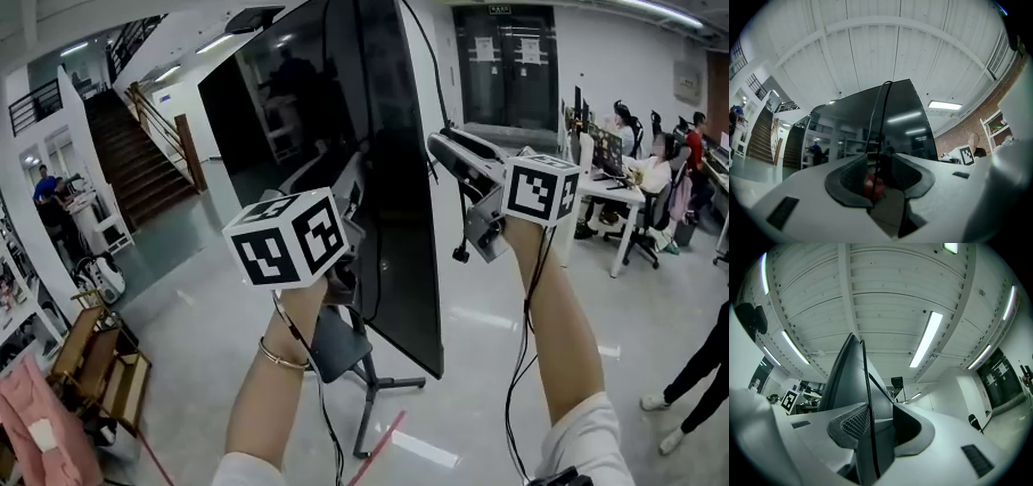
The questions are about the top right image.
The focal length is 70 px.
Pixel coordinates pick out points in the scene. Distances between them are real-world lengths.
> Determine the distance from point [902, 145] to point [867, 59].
1437 millimetres
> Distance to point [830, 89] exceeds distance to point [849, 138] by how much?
1295 millimetres
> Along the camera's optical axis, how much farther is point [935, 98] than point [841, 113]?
1475 millimetres
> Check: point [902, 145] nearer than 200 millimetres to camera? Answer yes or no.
yes
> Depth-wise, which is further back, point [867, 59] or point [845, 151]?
point [867, 59]
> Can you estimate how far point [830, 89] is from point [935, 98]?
2806 millimetres
